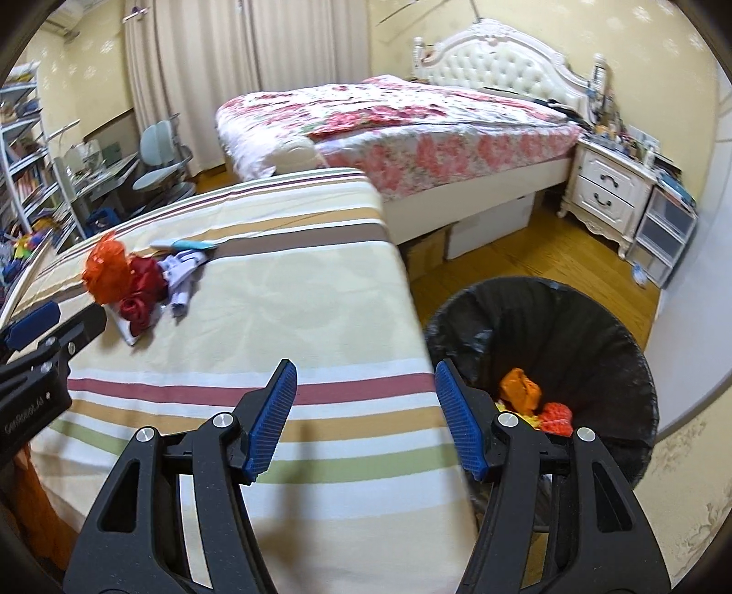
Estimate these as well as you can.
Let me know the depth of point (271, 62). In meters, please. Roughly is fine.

1.91 meters or so.

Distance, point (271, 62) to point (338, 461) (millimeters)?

Estimated: 3077 millimeters.

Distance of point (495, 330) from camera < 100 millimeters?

Nope

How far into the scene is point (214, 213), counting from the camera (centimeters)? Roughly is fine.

Maybe 30 centimeters.

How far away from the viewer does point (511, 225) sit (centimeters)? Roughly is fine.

It's roughly 129 centimeters from the lens.

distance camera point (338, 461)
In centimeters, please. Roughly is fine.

11 centimeters or so.

